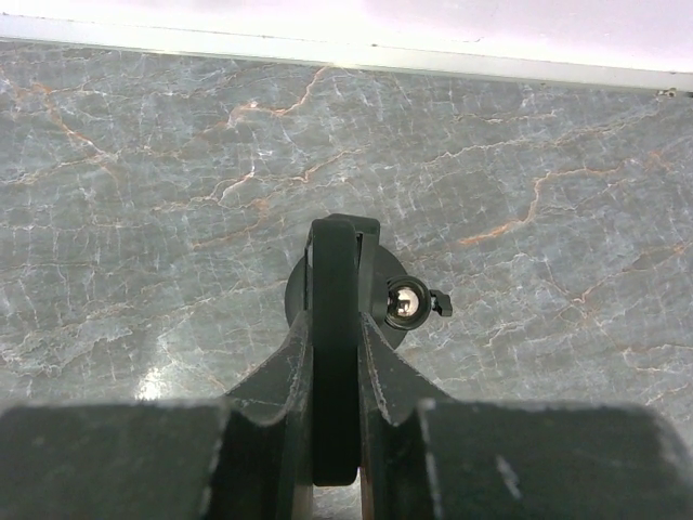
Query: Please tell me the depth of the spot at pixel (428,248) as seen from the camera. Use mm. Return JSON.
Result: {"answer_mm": 392}
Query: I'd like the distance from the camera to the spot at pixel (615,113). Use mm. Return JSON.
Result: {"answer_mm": 438}
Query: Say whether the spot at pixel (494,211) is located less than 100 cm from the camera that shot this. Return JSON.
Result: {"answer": true}
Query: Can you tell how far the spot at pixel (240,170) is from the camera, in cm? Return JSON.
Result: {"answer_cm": 37}
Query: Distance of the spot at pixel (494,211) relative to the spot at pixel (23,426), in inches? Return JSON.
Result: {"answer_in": 16}
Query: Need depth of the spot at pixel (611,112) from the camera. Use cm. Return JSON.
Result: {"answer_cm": 44}
